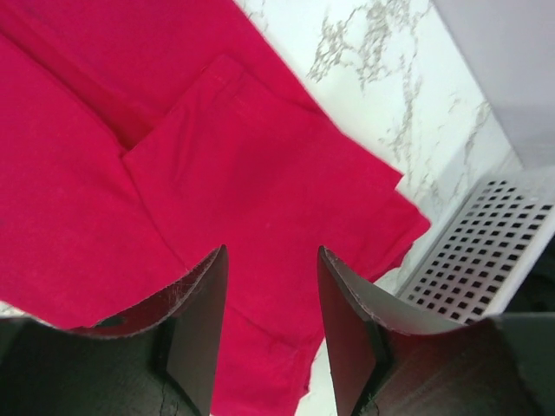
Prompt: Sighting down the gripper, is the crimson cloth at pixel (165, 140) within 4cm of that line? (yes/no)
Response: No

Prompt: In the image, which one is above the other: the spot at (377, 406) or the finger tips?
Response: The finger tips

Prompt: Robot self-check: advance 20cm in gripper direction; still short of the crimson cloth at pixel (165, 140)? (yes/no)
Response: No

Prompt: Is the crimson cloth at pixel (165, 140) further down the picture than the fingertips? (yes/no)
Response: No

